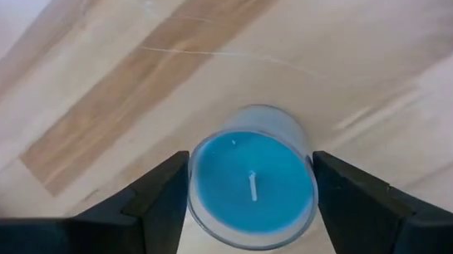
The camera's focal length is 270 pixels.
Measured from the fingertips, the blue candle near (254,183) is 11 millimeters away.
